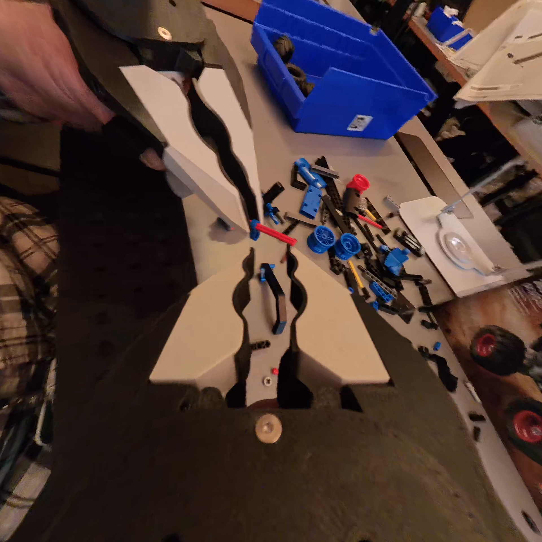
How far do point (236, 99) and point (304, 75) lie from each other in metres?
0.39

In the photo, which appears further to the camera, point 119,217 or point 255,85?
point 255,85

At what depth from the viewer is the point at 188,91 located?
0.15 metres

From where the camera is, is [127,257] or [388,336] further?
[127,257]

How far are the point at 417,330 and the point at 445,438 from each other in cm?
29.5

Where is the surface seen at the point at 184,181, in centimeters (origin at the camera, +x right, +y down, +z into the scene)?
(-5.2, -5.4, 13.6)

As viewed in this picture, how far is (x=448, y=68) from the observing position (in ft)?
4.69

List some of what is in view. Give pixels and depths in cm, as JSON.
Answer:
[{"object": "black curved beam", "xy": [277, 294], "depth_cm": 22.0}, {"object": "red axle", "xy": [275, 236], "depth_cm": 14.5}, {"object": "blue bin", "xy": [352, 88], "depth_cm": 34.2}]

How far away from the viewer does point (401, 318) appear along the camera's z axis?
0.30 m

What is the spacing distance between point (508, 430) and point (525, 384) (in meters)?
0.06

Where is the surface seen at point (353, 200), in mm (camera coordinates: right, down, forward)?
(127, -109, 348)

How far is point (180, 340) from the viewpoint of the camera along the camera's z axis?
73 mm

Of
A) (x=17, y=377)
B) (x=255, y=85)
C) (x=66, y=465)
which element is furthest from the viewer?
(x=255, y=85)

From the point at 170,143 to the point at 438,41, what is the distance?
239.5cm

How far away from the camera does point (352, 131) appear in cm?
43.9

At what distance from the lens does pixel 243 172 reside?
14.6 centimetres

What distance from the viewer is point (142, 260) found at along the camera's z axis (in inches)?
7.62

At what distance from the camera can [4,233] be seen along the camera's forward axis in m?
0.25
